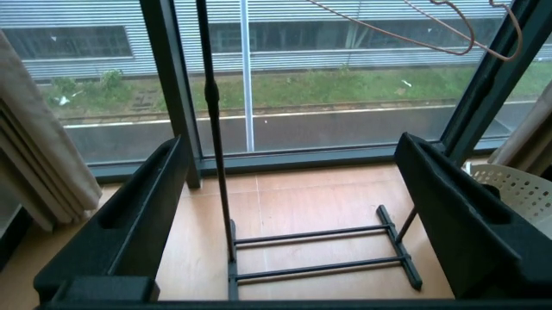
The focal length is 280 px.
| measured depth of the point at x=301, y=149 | 1.62m. |
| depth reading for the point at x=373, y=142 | 1.67m. |
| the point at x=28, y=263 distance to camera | 1.16m. |
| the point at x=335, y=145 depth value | 1.64m. |
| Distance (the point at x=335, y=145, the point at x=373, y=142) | 0.23m. |
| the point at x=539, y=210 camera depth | 1.12m. |
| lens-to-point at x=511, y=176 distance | 1.16m. |
